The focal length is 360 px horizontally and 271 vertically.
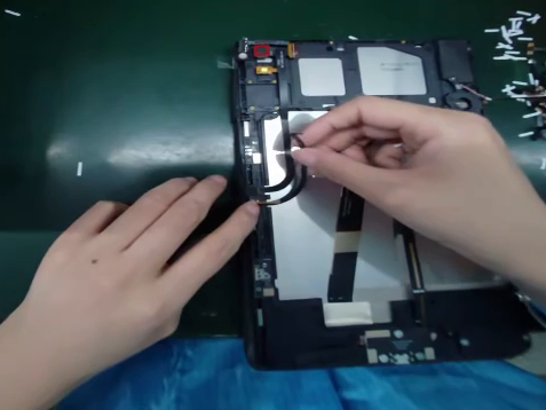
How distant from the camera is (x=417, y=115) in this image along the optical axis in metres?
0.157

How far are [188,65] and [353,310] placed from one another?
0.724 ft

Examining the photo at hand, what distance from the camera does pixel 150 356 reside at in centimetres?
29.1

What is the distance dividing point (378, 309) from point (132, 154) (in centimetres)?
17.9

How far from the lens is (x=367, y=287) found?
23.3 cm

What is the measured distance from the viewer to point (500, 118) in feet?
0.858

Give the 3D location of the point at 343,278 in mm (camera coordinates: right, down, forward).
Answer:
(36, 50, 227)

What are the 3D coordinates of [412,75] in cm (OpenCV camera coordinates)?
(8.6, -10.6, 22.3)

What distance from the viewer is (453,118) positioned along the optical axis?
154 mm

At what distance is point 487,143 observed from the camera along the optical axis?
0.153 m

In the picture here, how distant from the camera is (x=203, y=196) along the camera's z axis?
17.7cm

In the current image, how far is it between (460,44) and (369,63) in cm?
6.1

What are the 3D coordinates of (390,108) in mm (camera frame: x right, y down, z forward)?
(51, -56, 160)

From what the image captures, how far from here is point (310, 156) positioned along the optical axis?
18.4cm

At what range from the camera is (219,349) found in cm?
27.2

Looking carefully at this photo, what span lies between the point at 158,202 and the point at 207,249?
3.6cm

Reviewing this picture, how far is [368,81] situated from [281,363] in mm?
212
